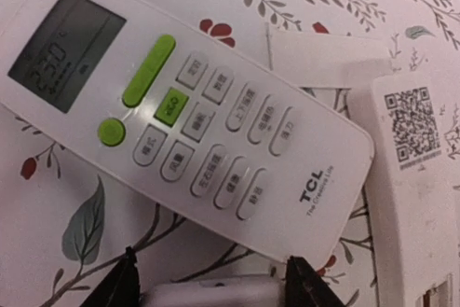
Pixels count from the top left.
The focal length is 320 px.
in-plane offset from the tool axis to the QR label: Right 8 cm, up 3 cm.
